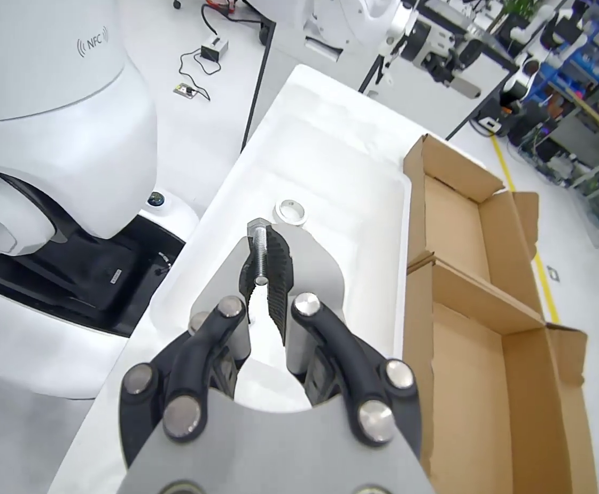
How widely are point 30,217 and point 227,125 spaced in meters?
1.439

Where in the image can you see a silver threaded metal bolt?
(259,262)

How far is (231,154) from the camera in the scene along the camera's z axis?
138.1 cm

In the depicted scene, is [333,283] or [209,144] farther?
[209,144]

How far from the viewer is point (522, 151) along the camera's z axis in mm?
3214

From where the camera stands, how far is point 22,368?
0.427 meters

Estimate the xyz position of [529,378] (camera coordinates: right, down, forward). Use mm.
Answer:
(318, 182, 353)

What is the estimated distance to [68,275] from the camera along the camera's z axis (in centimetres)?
50.3

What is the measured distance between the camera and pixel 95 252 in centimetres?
55.7

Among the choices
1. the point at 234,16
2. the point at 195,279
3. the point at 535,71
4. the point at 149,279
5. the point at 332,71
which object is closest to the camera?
the point at 195,279

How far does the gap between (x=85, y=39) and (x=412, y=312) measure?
0.423 meters

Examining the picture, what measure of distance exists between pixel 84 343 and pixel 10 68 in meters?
0.483

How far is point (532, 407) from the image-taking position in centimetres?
33.0

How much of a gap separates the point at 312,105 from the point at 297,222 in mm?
337

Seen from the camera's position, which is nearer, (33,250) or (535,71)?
(33,250)

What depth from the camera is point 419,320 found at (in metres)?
0.305

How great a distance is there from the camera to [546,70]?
278.0 centimetres

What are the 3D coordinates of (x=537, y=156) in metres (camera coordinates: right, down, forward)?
(3.080, -1.164, 3.285)
